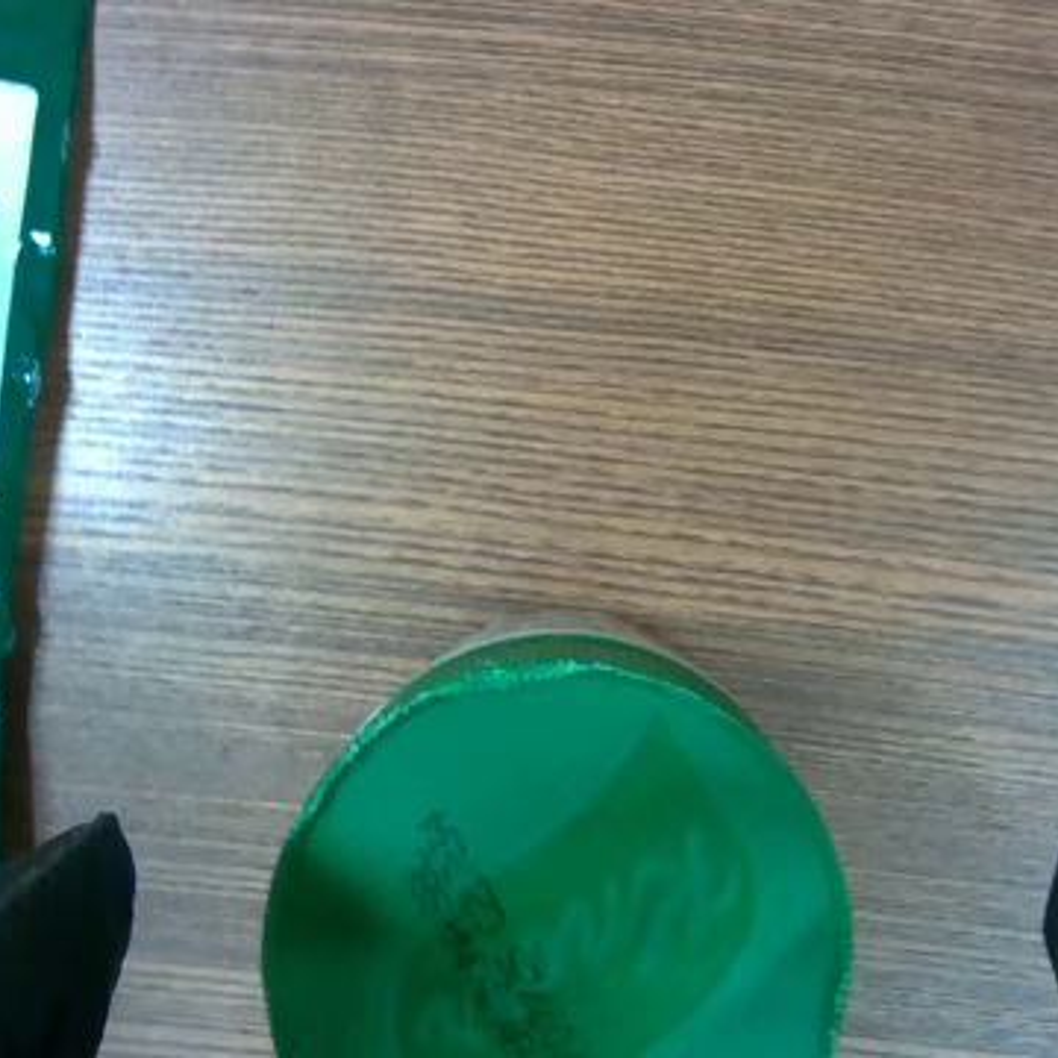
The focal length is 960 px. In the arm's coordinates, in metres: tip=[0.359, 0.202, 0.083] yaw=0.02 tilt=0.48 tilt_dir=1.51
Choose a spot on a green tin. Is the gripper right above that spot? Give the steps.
Green tin: pixel (562, 891)
Where the gripper would land: (587, 870)
Offset right in the picture ≈ -0.003 m
Offset up in the picture ≈ -0.002 m
Picture right, in the arm's axes = (cos(yaw), sin(yaw)) = (cos(0.02), sin(0.02)) = (1.000, 0.020)
Picture up, in the arm's axes = (-sin(yaw), cos(yaw)) = (-0.020, 1.000)
Move = offset right * picture right + offset up * picture up = -0.003 * (1.000, 0.020) + (-0.002) * (-0.020, 1.000) = (-0.003, -0.002) m
Target = tip + move = (0.359, 0.202) + (-0.003, -0.002) = (0.356, 0.200) m
Distance to move = sqrt((-0.003)^2 + (-0.002)^2) = 0.004 m
Lined up (within 0.02 m)? 0.004 < 0.02, so yes
